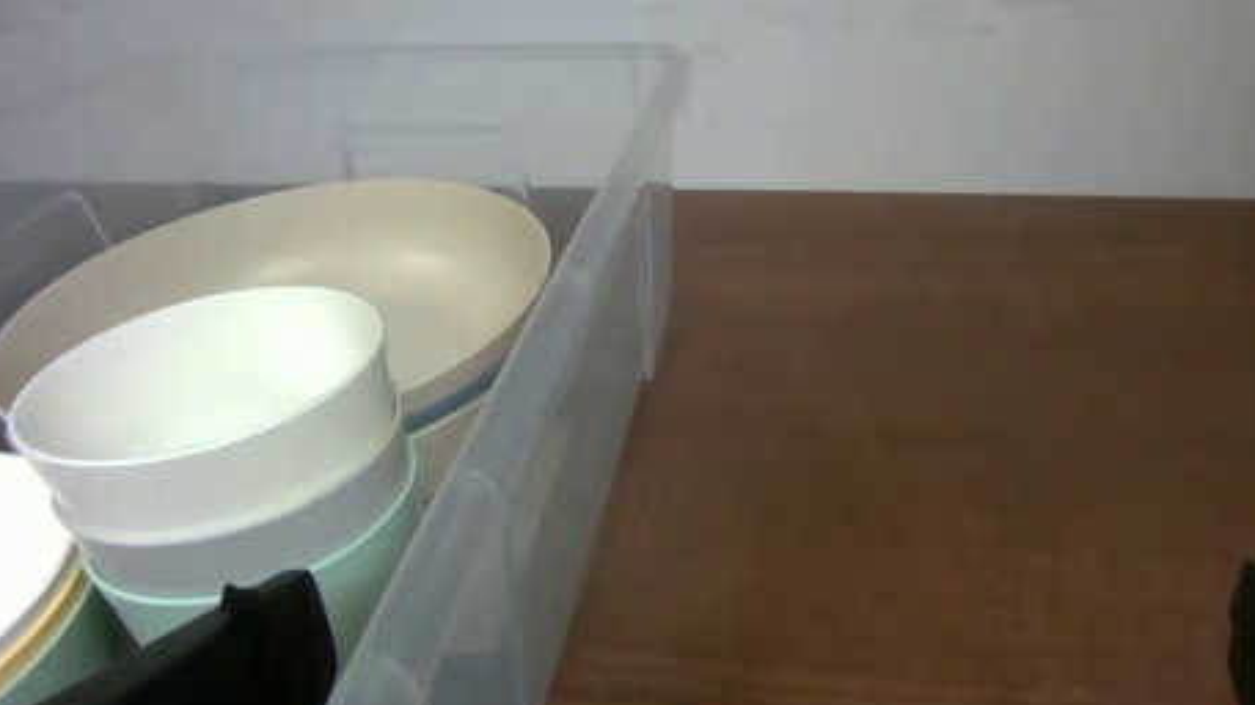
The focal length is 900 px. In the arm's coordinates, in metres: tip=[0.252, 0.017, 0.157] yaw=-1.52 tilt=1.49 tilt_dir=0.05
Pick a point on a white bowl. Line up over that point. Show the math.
White bowl: pixel (210, 408)
Spot straight below the gripper: below the picture
Gap right in the picture ≈ -0.163 m
Gap up in the picture ≈ 0.146 m
Picture right, in the arm's axes = (cos(yaw), sin(yaw)) = (cos(-1.52), sin(-1.52)) = (0.051, -0.999)
Picture up, in the arm's axes = (-sin(yaw), cos(yaw)) = (0.999, 0.051)
Move = gap right × picture right + gap up × picture up = -0.163 × (0.051, -0.999) + 0.146 × (0.999, 0.051) = (0.138, 0.170) m
Target = tip + move = (0.252, 0.017) + (0.138, 0.170) = (0.390, 0.187) m
Length of the move = √(0.138² + 0.170²) = 0.219 m
Lined up already (within 0.02 m)? 0.219 ≥ 0.02, so no
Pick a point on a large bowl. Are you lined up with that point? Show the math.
Large bowl: pixel (430, 249)
Spot straight below the gripper: below the picture
Gap right in the picture ≈ -0.158 m
Gap up in the picture ≈ 0.317 m
Picture right, in the arm's axes = (cos(yaw), sin(yaw)) = (cos(-1.52), sin(-1.52)) = (0.051, -0.999)
Picture up, in the arm's axes = (-sin(yaw), cos(yaw)) = (0.999, 0.051)
Move = gap right × picture right + gap up × picture up = -0.158 × (0.051, -0.999) + 0.317 × (0.999, 0.051) = (0.309, 0.174) m
Target = tip + move = (0.252, 0.017) + (0.309, 0.174) = (0.561, 0.191) m
Length of the move = √(0.309² + 0.174²) = 0.355 m
Lined up (within 0.02 m)? 0.355 ≥ 0.02, so no
